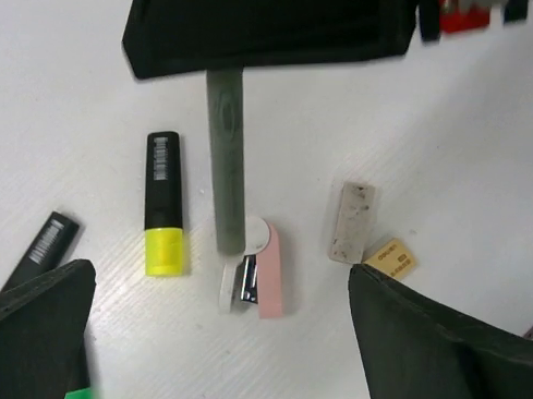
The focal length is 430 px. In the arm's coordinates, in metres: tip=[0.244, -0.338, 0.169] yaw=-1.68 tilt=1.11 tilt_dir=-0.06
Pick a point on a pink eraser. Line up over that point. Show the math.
Pink eraser: pixel (271, 273)
Going straight down, the gripper lands at: (245, 293)
Offset right in the picture ≈ 0.018 m
Offset up in the picture ≈ 0.013 m
Picture right, in the arm's axes = (cos(yaw), sin(yaw)) = (cos(-1.68), sin(-1.68)) = (-0.109, -0.994)
Picture up, in the arm's axes = (-sin(yaw), cos(yaw)) = (0.994, -0.109)
Move = offset right * picture right + offset up * picture up = 0.018 * (-0.109, -0.994) + 0.013 * (0.994, -0.109) = (0.011, -0.019) m
Goal = tip + move = (0.244, -0.338) + (0.011, -0.019) = (0.255, -0.357) m
Length of the move = sqrt(0.011^2 + (-0.019)^2) = 0.022 m
Lined up before moving (within 0.02 m)? 0.022 >= 0.02, so no
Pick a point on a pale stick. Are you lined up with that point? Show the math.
Pale stick: pixel (229, 162)
Going straight down, the gripper lands at: (245, 293)
Offset right in the picture ≈ 0.007 m (measured parallel to the ground, though from here the point appears left of the landing spot)
Offset up in the picture ≈ 0.031 m
Picture right, in the arm's axes = (cos(yaw), sin(yaw)) = (cos(-1.68), sin(-1.68)) = (-0.109, -0.994)
Picture up, in the arm's axes = (-sin(yaw), cos(yaw)) = (0.994, -0.109)
Move = offset right * picture right + offset up * picture up = 0.007 * (-0.109, -0.994) + 0.031 * (0.994, -0.109) = (0.030, -0.010) m
Goal = tip + move = (0.244, -0.338) + (0.030, -0.010) = (0.274, -0.348) m
Length of the move = sqrt(0.030^2 + (-0.010)^2) = 0.032 m
Lined up (within 0.02 m)? 0.032 >= 0.02, so no
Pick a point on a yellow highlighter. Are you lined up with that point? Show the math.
Yellow highlighter: pixel (165, 208)
Going straight down, the gripper lands at: (245, 293)
Offset right in the picture ≈ -0.056 m
Offset up in the picture ≈ 0.058 m
Picture right, in the arm's axes = (cos(yaw), sin(yaw)) = (cos(-1.68), sin(-1.68)) = (-0.109, -0.994)
Picture up, in the arm's axes = (-sin(yaw), cos(yaw)) = (0.994, -0.109)
Move = offset right * picture right + offset up * picture up = -0.056 * (-0.109, -0.994) + 0.058 * (0.994, -0.109) = (0.064, 0.049) m
Goal = tip + move = (0.244, -0.338) + (0.064, 0.049) = (0.308, -0.289) m
Length of the move = sqrt(0.064^2 + 0.049^2) = 0.081 m
Lined up (within 0.02 m)? 0.081 >= 0.02, so no
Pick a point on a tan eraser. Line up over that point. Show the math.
Tan eraser: pixel (391, 258)
Going straight down, the gripper lands at: (245, 293)
Offset right in the picture ≈ 0.095 m
Offset up in the picture ≈ 0.023 m
Picture right, in the arm's axes = (cos(yaw), sin(yaw)) = (cos(-1.68), sin(-1.68)) = (-0.109, -0.994)
Picture up, in the arm's axes = (-sin(yaw), cos(yaw)) = (0.994, -0.109)
Move = offset right * picture right + offset up * picture up = 0.095 * (-0.109, -0.994) + 0.023 * (0.994, -0.109) = (0.013, -0.097) m
Goal = tip + move = (0.244, -0.338) + (0.013, -0.097) = (0.257, -0.435) m
Length of the move = sqrt(0.013^2 + (-0.097)^2) = 0.098 m
Lined up before moving (within 0.02 m)? 0.098 >= 0.02, so no
